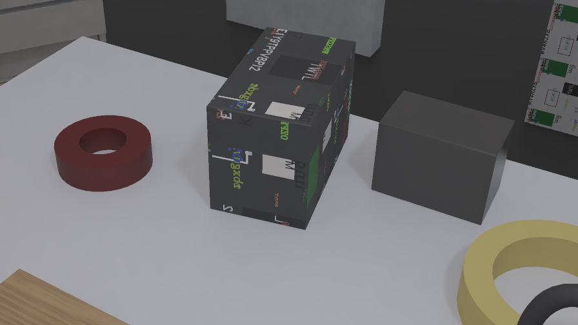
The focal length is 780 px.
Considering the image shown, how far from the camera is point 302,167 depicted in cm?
46.5

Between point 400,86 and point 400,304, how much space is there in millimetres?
1986

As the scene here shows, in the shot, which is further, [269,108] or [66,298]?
[269,108]

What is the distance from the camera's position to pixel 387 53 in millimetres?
2560

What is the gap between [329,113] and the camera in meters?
0.49

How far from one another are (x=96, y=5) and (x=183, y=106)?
4.231 feet

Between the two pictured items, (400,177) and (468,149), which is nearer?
(468,149)

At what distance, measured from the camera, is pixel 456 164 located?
1.595 ft

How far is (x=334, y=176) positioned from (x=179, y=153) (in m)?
0.11

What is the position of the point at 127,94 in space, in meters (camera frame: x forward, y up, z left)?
(0.620, 0.054, 0.128)

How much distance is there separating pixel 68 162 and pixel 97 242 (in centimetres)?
6.5

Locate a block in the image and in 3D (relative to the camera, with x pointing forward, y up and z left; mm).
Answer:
(441, 155), at (488, 4, -95)

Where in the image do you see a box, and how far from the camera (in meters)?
(280, 126), 0.454 meters

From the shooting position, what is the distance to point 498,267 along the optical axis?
459 mm

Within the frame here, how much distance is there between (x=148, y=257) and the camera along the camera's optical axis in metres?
0.47

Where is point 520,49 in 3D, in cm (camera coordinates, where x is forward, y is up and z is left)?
(260.6, 37.5, -77.1)

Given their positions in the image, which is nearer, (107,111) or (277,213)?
(277,213)

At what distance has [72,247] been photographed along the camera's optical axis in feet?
1.56

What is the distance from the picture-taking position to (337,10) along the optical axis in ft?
8.17
